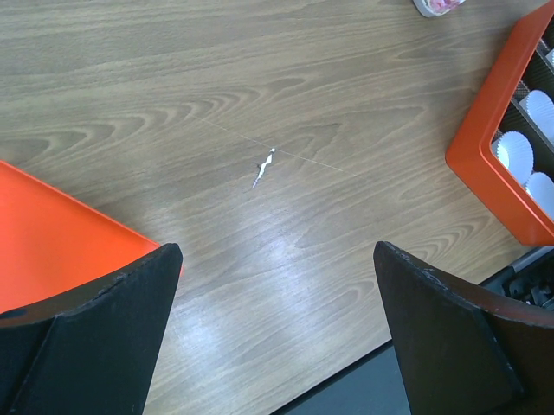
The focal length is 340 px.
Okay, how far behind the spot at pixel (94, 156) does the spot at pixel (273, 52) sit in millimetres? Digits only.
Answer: 76
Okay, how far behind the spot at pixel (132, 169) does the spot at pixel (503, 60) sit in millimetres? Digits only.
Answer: 188
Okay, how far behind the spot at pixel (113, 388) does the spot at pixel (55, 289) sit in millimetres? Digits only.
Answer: 172
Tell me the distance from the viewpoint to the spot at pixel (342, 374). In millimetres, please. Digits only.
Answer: 355
